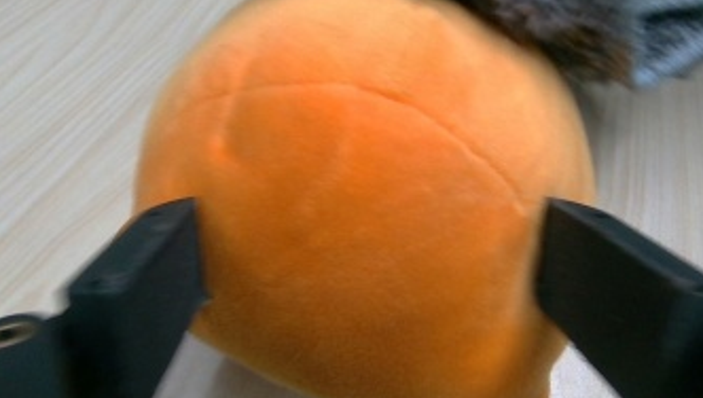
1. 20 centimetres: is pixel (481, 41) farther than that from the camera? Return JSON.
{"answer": false}
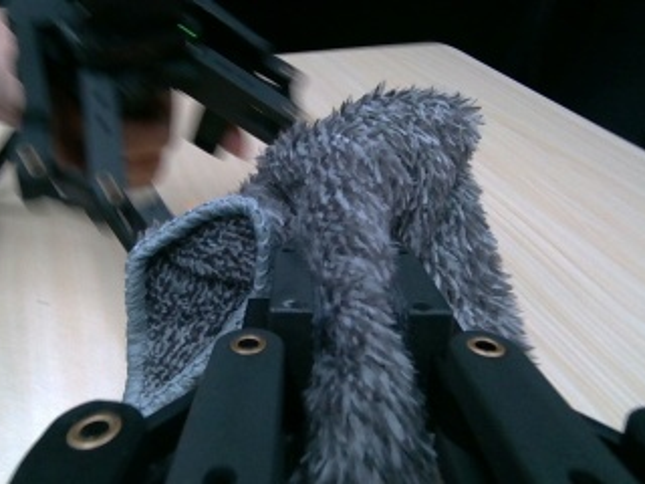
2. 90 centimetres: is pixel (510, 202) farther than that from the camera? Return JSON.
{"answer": false}
